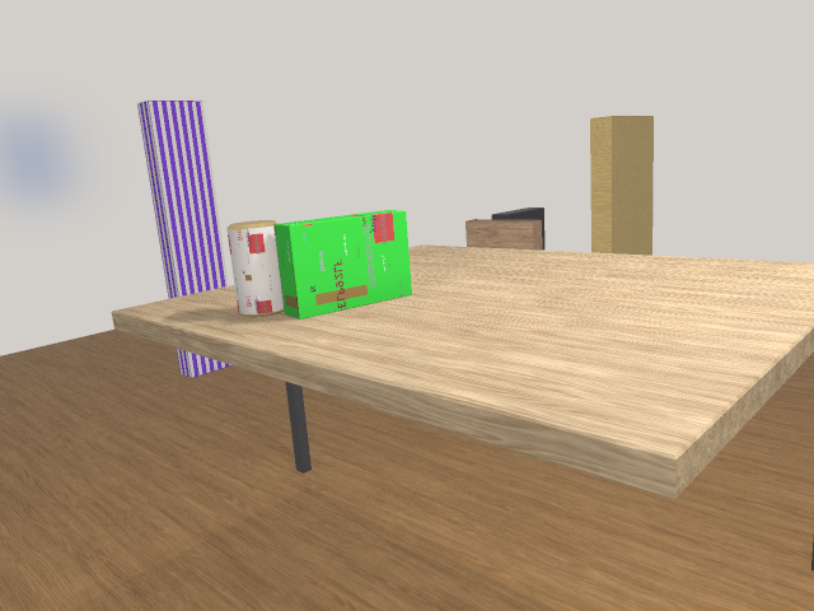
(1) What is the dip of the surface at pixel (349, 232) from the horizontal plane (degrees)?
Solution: 90 degrees
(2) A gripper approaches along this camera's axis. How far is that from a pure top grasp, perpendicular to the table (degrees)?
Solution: 77 degrees
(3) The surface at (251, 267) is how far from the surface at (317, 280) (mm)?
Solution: 88 mm
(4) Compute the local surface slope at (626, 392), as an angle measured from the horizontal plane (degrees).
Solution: 0 degrees
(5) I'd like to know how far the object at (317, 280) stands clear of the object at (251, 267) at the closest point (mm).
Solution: 7 mm
